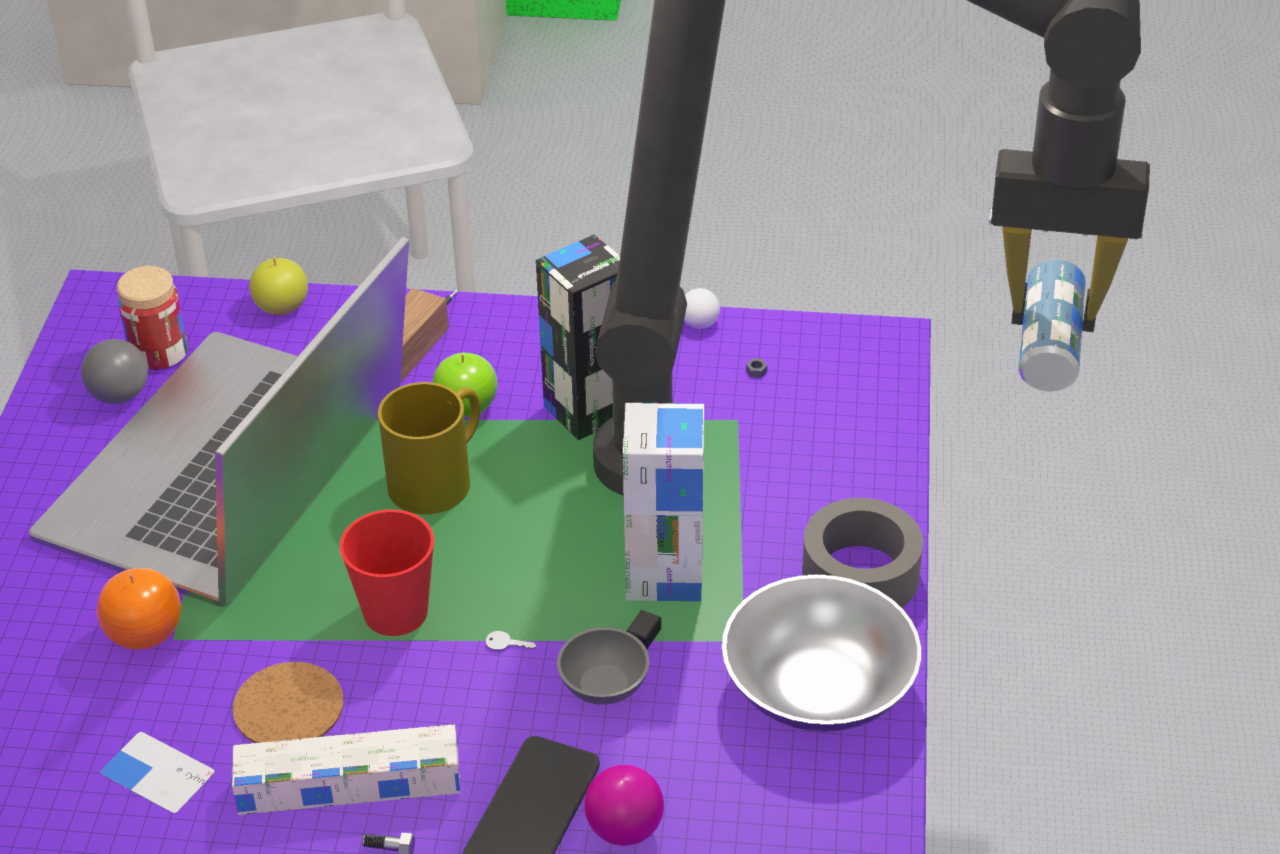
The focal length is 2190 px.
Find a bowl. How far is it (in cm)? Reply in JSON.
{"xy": [821, 652], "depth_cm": 199.0}
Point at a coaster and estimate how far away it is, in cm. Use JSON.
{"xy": [288, 703], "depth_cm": 195.2}
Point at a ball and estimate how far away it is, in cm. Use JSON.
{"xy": [114, 371], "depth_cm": 221.2}
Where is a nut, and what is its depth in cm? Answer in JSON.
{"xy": [754, 365], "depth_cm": 228.5}
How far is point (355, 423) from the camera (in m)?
2.173
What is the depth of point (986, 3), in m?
1.743
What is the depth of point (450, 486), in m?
2.119
